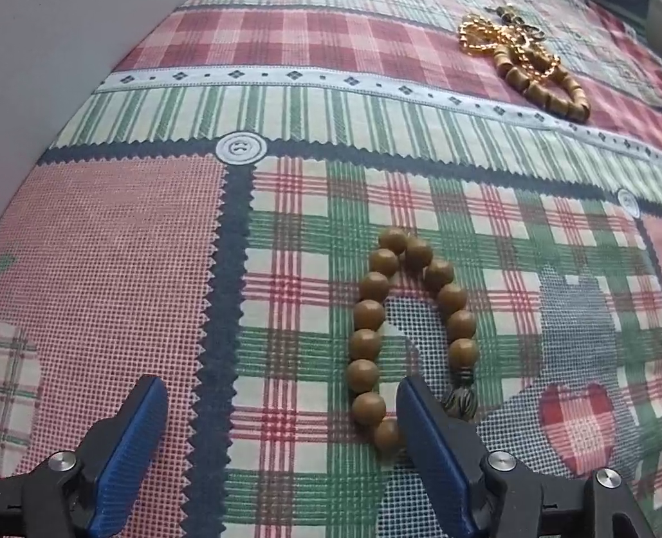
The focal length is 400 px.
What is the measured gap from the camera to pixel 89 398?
10.9 cm

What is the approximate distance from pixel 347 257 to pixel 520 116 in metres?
0.166

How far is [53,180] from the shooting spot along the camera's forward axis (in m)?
0.147

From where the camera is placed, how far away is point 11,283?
4.79 inches

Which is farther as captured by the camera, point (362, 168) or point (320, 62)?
point (320, 62)

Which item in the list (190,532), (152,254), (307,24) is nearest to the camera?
(190,532)

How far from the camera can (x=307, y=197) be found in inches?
6.33

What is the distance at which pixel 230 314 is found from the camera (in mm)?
132

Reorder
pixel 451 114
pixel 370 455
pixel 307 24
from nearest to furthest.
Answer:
pixel 370 455 < pixel 451 114 < pixel 307 24

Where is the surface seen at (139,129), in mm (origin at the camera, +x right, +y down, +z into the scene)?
(-91, -69, 169)

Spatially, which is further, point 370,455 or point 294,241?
point 294,241

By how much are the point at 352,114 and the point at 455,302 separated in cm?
10.8

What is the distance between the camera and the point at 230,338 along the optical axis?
0.419 ft

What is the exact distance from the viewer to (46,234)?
0.441ft

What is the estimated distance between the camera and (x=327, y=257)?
0.149m

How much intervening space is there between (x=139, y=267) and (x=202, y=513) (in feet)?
0.294

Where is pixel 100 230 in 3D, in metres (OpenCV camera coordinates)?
(-0.092, -0.016, 0.139)

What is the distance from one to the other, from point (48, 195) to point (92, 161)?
26 millimetres

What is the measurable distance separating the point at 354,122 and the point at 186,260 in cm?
10.8

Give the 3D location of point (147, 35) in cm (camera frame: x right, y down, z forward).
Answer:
(-11.8, -16.0, 21.4)

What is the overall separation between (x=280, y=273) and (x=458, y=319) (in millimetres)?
67

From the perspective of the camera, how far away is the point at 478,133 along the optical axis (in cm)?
20.4

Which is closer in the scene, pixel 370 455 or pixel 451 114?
pixel 370 455
